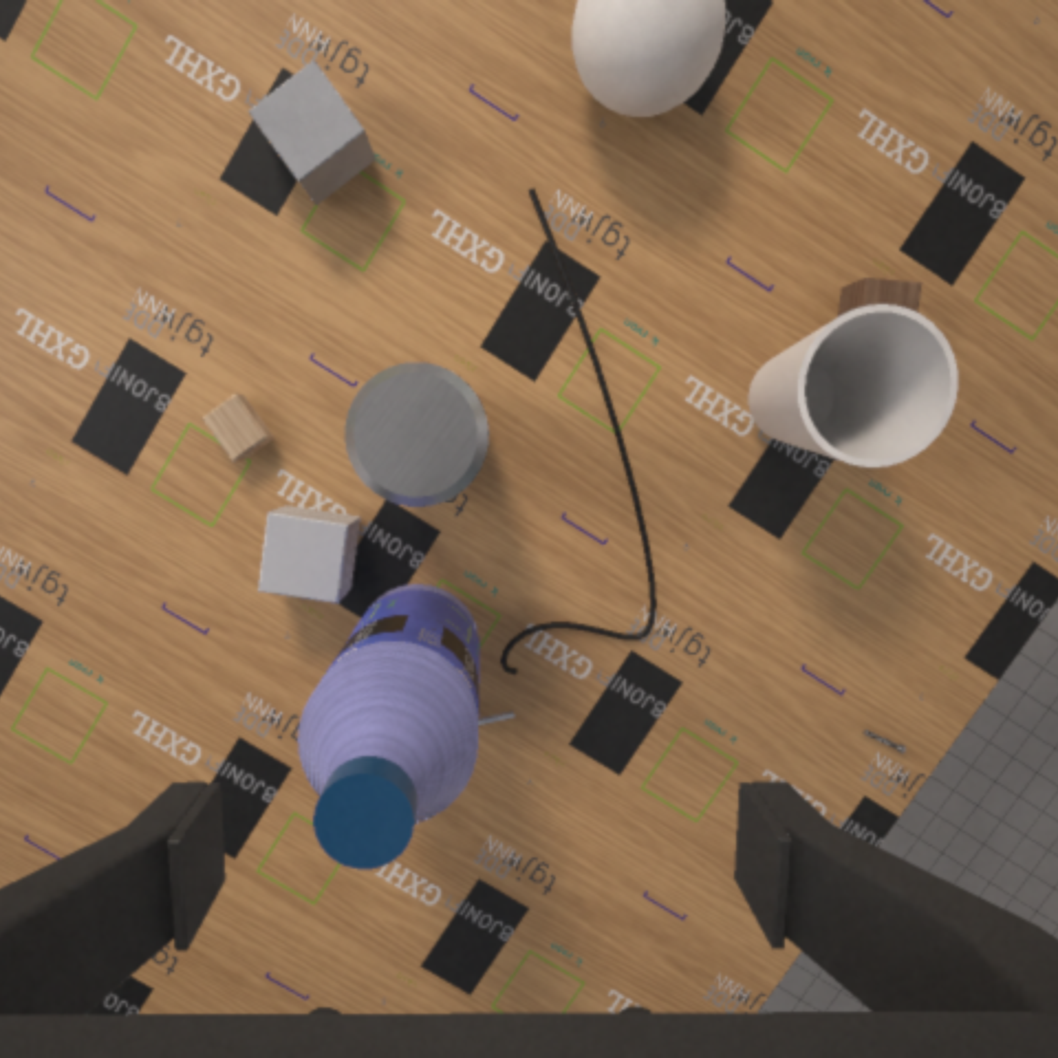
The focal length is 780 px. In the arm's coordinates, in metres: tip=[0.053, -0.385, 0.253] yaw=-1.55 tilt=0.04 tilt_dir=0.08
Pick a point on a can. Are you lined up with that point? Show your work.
Can: at (417, 435)
Where the gripper would land: (481, 584)
Offset right in the image: about -0.022 m
Offset up in the image: about 0.080 m
Image right, in the arm's axes = (cos(yaw), sin(yaw)) = (cos(-1.55), sin(-1.55)) = (0.021, -1.000)
Image up, in the arm's axes = (-sin(yaw), cos(yaw)) = (1.000, 0.021)
Move = offset right * image right + offset up * image up = -0.022 * (0.021, -1.000) + 0.080 * (1.000, 0.021) = (0.080, 0.024) m
Goal = tip + move = (0.053, -0.385) + (0.080, 0.024) = (0.133, -0.361) m
Length of the move = sqrt(0.080^2 + 0.024^2) = 0.084 m
Lined up (within 0.02 m)? 0.084 >= 0.02, so no
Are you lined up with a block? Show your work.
Block: at (309, 554)
Where the gripper would land: (481, 584)
Offset right in the image: about -0.085 m
Offset up in the image: about 0.022 m
Image right, in the arm's axes = (cos(yaw), sin(yaw)) = (cos(-1.55), sin(-1.55)) = (0.021, -1.000)
Image up, in the arm's axes = (-sin(yaw), cos(yaw)) = (1.000, 0.021)
Move = offset right * image right + offset up * image up = -0.085 * (0.021, -1.000) + 0.022 * (1.000, 0.021) = (0.020, 0.085) m
Goal = tip + move = (0.053, -0.385) + (0.020, 0.085) = (0.073, -0.300) m
Length of the move = sqrt(0.020^2 + 0.085^2) = 0.087 m
Lined up (within 0.02 m)? 0.087 >= 0.02, so no
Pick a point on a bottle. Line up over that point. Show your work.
Bottle: at (393, 726)
Where the gripper would land: (481, 584)
Offset right in the image: about -0.029 m
Offset up in the image: about -0.016 m
Image right, in the arm's axes = (cos(yaw), sin(yaw)) = (cos(-1.55), sin(-1.55)) = (0.021, -1.000)
Image up, in the arm's axes = (-sin(yaw), cos(yaw)) = (1.000, 0.021)
Move = offset right * image right + offset up * image up = -0.029 * (0.021, -1.000) + (-0.016) * (1.000, 0.021) = (-0.017, 0.029) m
Goal = tip + move = (0.053, -0.385) + (-0.017, 0.029) = (0.036, -0.356) m
Length of the move = sqrt((-0.017)^2 + 0.029^2) = 0.034 m
Already lined up (within 0.02 m)? 0.034 >= 0.02, so no
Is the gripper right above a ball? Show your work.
Ball: at (646, 51)
Where the gripper would land: (481, 584)
Offset right in the image: about 0.072 m
Offset up in the image: about 0.245 m
Image right, in the arm's axes = (cos(yaw), sin(yaw)) = (cos(-1.55), sin(-1.55)) = (0.021, -1.000)
Image up, in the arm's axes = (-sin(yaw), cos(yaw)) = (1.000, 0.021)
Move = offset right * image right + offset up * image up = 0.072 * (0.021, -1.000) + 0.245 * (1.000, 0.021) = (0.247, -0.067) m
Goal = tip + move = (0.053, -0.385) + (0.247, -0.067) = (0.300, -0.452) m
Length of the move = sqrt(0.247^2 + (-0.067)^2) = 0.256 m
Lined up (within 0.02 m)? 0.256 >= 0.02, so no
